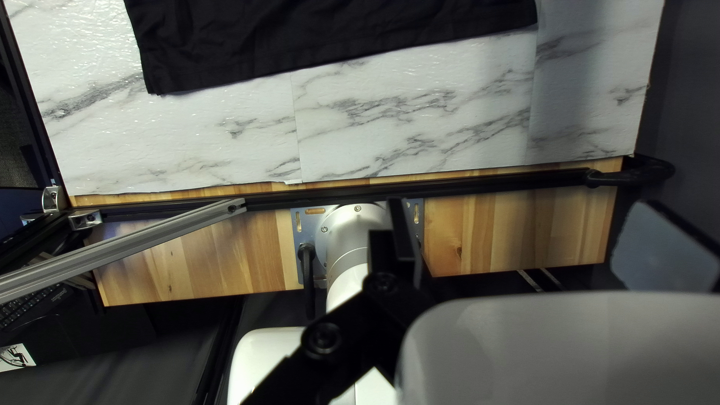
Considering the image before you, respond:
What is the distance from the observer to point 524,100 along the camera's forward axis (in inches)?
20.22

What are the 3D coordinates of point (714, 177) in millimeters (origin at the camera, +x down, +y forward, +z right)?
(-34, 487, 452)

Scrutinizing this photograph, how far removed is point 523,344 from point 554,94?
52.9 centimetres

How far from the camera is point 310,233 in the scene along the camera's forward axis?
563 mm

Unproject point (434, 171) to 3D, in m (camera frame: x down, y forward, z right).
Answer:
(-0.046, 0.541, 0.117)

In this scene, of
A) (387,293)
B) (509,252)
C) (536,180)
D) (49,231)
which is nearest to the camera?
(387,293)

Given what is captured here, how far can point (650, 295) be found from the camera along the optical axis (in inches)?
3.16

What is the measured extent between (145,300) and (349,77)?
440mm

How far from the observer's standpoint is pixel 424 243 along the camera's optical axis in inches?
22.87

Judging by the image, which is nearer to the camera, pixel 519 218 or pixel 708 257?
pixel 708 257

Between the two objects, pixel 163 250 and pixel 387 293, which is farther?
pixel 163 250

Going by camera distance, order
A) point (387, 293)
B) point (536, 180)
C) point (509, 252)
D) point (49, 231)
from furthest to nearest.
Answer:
point (509, 252) → point (536, 180) → point (49, 231) → point (387, 293)

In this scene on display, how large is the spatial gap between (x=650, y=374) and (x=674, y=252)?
0.080 meters

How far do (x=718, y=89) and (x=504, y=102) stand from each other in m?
0.243

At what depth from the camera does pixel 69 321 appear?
79.8 centimetres

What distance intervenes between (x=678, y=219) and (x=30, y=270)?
47.5 cm

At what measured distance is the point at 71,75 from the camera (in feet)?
1.533

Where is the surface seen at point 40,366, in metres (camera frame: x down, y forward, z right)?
(0.374, 0.914, -0.712)

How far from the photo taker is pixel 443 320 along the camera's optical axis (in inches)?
3.01

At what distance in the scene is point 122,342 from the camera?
83.0cm

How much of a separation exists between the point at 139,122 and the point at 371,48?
0.300 metres

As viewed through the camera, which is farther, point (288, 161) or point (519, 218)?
point (519, 218)

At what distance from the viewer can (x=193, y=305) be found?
1.037 meters
